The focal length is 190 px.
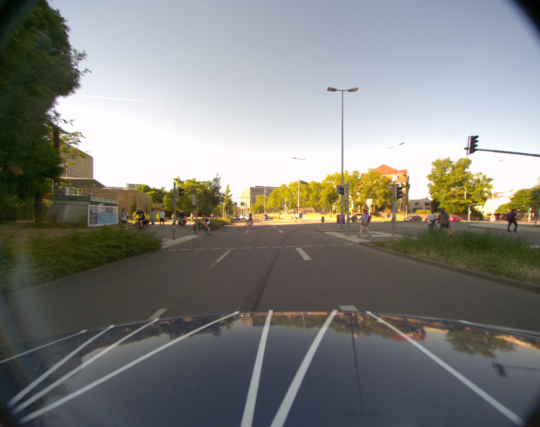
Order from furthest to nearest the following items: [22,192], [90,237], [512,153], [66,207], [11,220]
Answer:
[11,220] → [66,207] → [512,153] → [22,192] → [90,237]

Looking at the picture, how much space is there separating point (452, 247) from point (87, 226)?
23158mm

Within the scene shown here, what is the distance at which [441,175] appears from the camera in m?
71.4

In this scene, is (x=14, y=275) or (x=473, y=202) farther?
(x=473, y=202)

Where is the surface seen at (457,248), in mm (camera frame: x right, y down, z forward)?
(7081, 1228, 7186)

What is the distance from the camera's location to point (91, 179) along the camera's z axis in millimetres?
50293

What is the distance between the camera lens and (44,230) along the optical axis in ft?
45.5

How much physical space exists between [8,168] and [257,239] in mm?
10233

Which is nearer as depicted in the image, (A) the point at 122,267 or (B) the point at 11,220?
(A) the point at 122,267

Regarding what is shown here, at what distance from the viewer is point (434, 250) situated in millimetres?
6935

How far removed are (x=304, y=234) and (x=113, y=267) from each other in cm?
1144

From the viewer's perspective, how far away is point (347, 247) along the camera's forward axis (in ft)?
30.0

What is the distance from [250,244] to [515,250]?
978cm

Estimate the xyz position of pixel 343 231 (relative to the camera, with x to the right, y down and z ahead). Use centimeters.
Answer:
(585, 130, 1521)

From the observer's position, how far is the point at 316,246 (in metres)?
9.34

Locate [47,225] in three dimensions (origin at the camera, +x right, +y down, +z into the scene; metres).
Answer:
(-16.98, 0.75, 14.43)

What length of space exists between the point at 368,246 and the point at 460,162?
98.9 m

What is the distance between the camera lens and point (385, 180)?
2613 inches

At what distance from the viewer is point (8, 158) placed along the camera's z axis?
3.46m

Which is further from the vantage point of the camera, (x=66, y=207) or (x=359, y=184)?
(x=359, y=184)

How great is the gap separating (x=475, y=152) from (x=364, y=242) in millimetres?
9679

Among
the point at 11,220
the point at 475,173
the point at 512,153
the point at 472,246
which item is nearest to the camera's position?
the point at 472,246

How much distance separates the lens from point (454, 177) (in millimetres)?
63466
